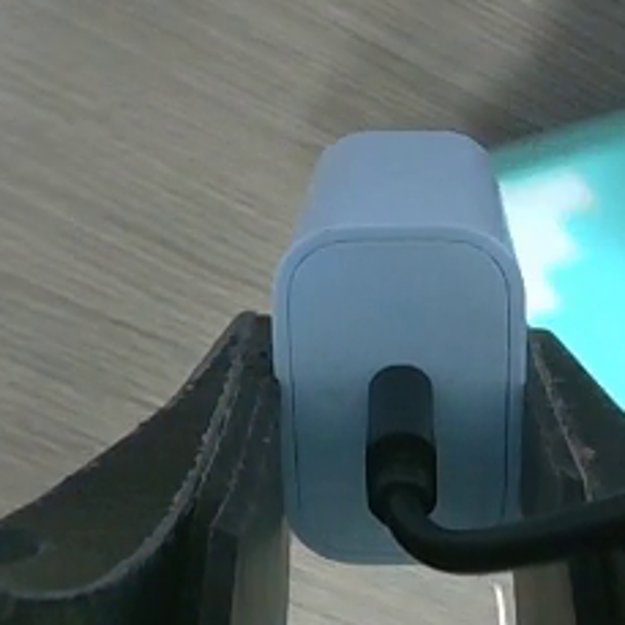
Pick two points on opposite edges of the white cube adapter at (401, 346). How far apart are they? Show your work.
True size ≈ 2.7 cm
Edges: (274, 346), (525, 346)
Size in pixels = 525 − 274 = 251 px
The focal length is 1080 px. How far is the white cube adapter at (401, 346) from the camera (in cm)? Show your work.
Distance from the camera = focal length × true size / size in pixels = 1080 × 2.7 / 251 = 11.6 cm
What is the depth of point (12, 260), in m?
0.28
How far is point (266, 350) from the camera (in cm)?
12.9
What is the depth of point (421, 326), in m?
0.12
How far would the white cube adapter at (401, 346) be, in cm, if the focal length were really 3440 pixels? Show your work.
Distance from the camera = focal length × true size / size in pixels = 3440 × 2.7 / 251 = 37.0 cm
